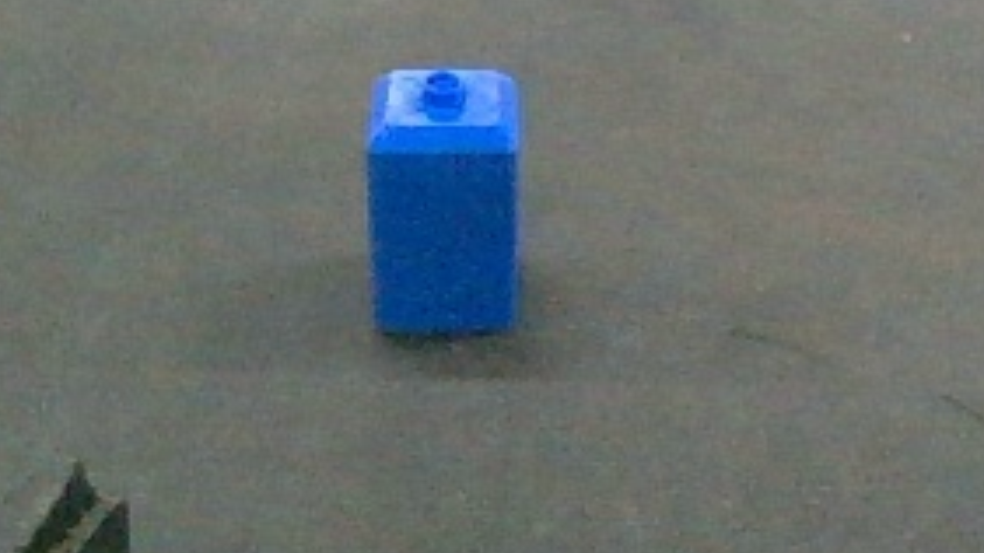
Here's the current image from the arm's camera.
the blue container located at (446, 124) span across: 4.3 cm
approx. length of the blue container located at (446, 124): 8.2 cm
